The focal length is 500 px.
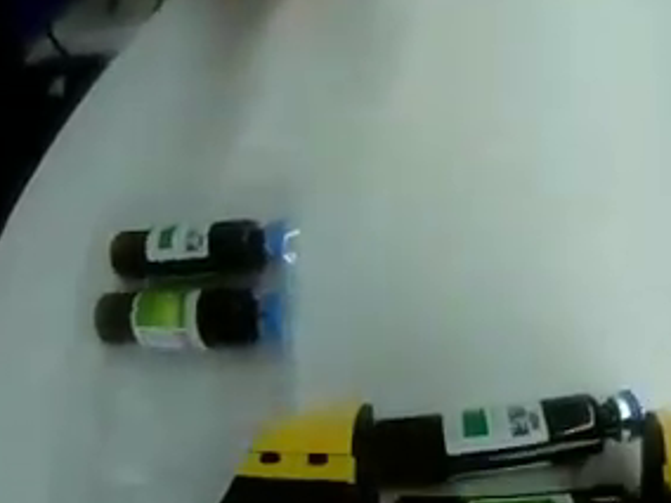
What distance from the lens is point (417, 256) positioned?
166 millimetres

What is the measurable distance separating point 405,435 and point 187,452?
74 mm

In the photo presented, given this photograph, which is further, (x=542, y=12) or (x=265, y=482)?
(x=542, y=12)

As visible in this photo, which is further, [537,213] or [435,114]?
[435,114]

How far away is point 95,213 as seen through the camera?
0.697ft

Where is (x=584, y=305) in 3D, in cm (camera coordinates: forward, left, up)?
(14.2, -7.6, -1.9)

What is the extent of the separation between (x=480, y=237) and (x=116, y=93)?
0.219 meters

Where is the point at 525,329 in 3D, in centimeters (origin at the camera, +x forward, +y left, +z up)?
(14.4, -5.6, -2.5)

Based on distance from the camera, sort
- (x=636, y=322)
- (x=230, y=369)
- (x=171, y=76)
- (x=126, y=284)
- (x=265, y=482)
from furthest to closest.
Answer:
(x=171, y=76), (x=126, y=284), (x=230, y=369), (x=636, y=322), (x=265, y=482)

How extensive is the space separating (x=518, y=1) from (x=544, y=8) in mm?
16

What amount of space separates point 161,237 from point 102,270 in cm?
5.0

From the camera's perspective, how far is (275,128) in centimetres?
21.4

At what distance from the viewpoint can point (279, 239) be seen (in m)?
0.165

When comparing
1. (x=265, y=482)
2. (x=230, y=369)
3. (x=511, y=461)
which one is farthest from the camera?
(x=230, y=369)

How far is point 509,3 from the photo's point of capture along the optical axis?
23.4 cm

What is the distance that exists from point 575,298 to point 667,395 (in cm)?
4.3

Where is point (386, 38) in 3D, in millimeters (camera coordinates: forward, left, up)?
(233, -21, 104)

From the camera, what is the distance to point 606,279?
0.473 feet

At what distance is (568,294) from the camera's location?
14.6cm

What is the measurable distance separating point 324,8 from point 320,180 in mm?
127

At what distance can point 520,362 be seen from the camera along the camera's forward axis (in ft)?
0.456

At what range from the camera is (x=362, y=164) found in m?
0.192

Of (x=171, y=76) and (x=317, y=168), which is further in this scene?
(x=171, y=76)
